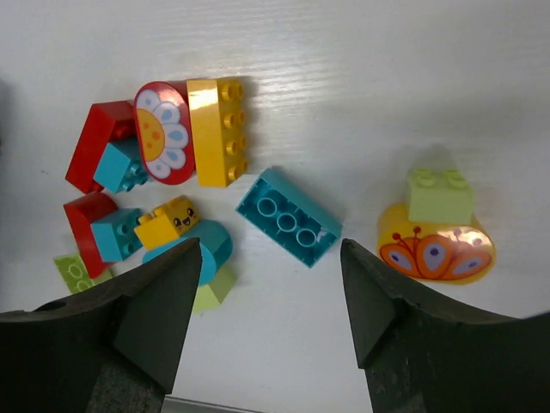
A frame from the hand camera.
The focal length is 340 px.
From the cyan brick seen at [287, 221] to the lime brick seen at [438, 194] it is 9.2 centimeters.
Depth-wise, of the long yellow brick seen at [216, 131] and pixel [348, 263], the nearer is pixel [348, 263].
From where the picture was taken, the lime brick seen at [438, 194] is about 18.0 centimeters away.
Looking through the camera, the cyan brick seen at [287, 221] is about 22.2 centimeters away.
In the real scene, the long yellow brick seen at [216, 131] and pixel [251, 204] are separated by 5.4 centimeters, point to point.
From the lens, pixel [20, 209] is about 30.2 centimeters away.
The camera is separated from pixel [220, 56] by 21.2 centimeters.
